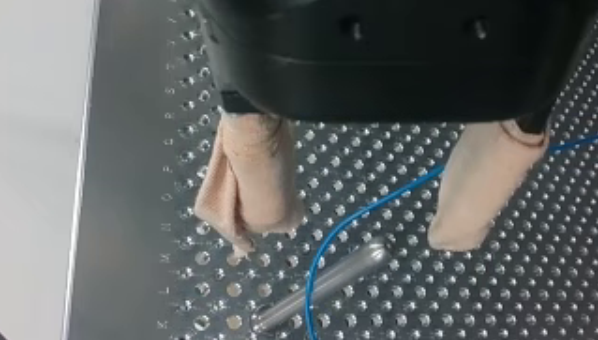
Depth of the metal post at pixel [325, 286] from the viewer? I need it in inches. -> 10.7
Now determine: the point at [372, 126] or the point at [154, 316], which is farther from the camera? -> point at [372, 126]
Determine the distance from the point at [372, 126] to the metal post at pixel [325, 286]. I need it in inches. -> 8.5
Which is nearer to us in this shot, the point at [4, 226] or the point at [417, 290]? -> point at [4, 226]
